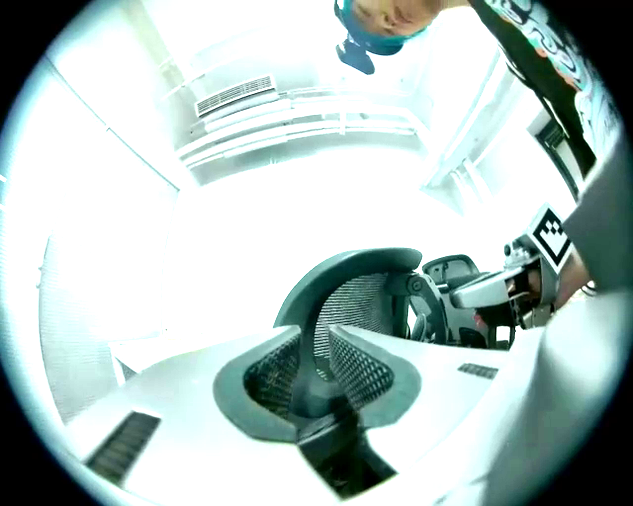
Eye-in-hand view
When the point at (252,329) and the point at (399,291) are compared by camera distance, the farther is the point at (252,329).
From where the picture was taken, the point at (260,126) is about 1.29 meters away.
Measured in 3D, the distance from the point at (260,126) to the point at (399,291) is 1.95 meters.
